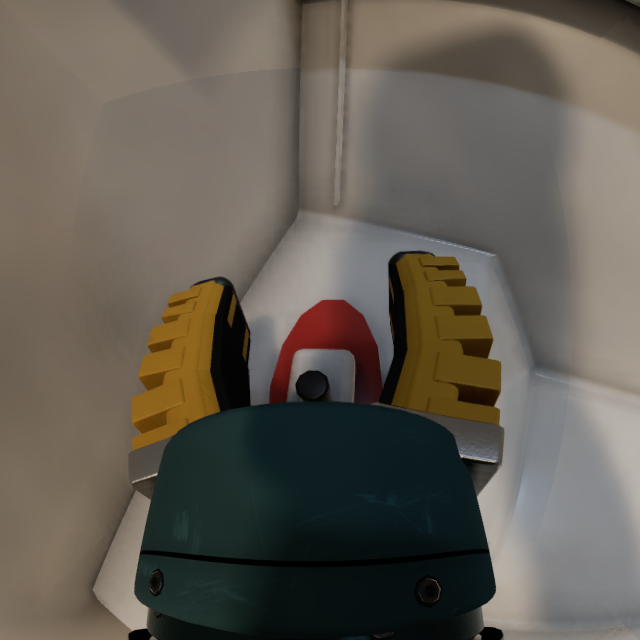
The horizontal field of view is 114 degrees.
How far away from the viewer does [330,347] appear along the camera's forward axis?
0.163 m

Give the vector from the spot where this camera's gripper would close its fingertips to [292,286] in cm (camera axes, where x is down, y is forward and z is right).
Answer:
(-2.1, 10.4, -1.7)

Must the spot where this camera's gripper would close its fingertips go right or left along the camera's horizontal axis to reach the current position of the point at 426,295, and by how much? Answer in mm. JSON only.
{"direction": "right", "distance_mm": 33}

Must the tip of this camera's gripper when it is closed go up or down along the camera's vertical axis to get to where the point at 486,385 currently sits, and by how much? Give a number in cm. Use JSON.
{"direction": "down", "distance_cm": 1.7}

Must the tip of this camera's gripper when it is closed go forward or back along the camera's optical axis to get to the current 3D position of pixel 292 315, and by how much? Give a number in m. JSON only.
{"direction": "forward", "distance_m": 0.090}

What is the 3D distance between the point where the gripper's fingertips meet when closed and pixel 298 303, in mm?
96

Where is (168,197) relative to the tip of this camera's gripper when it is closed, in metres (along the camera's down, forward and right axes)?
(-0.057, 0.019, -0.072)

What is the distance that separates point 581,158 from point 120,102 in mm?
269

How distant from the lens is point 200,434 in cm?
4.6

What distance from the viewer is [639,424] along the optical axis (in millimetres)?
195

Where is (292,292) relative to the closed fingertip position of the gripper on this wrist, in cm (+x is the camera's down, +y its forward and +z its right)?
(-1.6, 10.1, -1.7)

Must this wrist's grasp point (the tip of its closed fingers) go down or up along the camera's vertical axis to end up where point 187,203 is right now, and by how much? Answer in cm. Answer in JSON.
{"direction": "up", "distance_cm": 5.8}

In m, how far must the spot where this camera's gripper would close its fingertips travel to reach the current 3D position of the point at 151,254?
0.087

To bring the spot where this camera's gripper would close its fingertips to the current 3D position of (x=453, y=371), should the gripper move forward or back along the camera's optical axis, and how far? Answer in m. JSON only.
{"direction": "back", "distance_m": 0.052}

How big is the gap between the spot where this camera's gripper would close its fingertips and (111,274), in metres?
0.091

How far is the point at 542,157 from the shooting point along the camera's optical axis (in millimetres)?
164

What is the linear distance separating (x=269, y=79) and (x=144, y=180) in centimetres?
12.1

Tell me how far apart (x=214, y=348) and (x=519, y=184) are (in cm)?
22.0

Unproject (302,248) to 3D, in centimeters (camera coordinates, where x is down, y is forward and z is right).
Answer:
(-5.5, 24.3, -1.3)

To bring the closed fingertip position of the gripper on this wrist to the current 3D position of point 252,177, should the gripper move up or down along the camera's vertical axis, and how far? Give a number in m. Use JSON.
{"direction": "up", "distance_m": 0.092}
